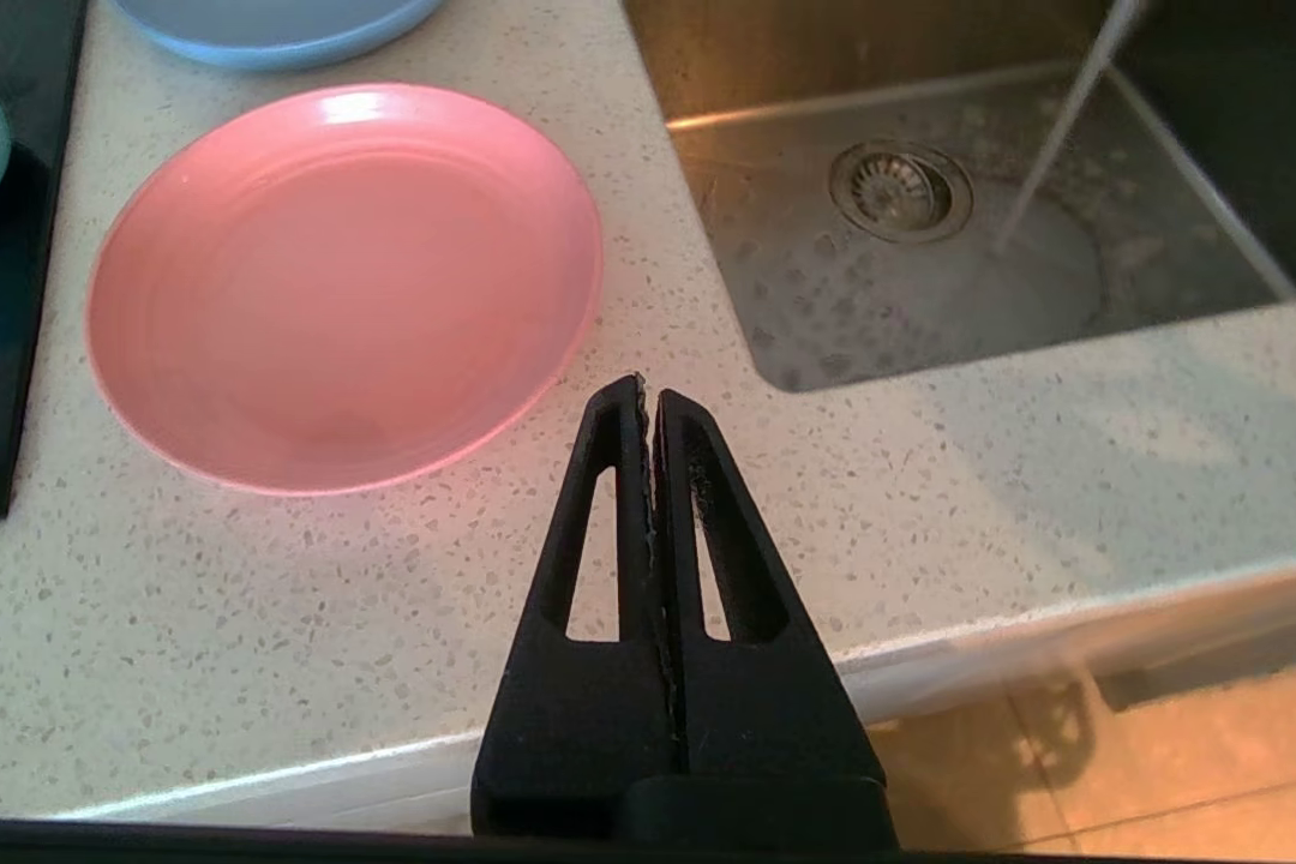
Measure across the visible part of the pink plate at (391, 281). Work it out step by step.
Physical size ≈ 20.5 cm
Edges: (87, 331), (601, 248)
Size in pixels = √((601 − 87)² + (331 − 248)²) = 521 px
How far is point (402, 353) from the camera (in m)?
0.327
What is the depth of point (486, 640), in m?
0.272
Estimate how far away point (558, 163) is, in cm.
33.0
